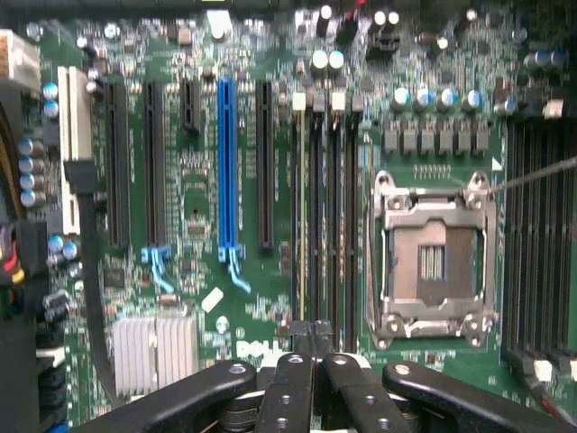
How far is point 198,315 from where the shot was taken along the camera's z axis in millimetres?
204

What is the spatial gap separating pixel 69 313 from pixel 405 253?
0.641 feet

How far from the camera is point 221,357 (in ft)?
0.673

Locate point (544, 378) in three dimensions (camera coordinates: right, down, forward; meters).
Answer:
(0.140, 0.086, 0.192)

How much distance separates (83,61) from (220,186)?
0.104 metres

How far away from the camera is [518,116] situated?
0.193 meters

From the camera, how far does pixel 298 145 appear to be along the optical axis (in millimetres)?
196

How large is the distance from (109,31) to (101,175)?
0.080m

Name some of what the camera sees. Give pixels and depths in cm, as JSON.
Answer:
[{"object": "empty socket", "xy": [433, 262], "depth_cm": 20.3}]

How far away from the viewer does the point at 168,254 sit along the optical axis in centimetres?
19.8

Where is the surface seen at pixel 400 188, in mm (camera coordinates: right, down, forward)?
(65, -19, 203)

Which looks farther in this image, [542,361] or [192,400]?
[542,361]

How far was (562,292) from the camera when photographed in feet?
0.680

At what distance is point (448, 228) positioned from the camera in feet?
0.663

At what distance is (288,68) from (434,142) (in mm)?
92

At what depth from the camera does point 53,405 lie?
0.653 feet
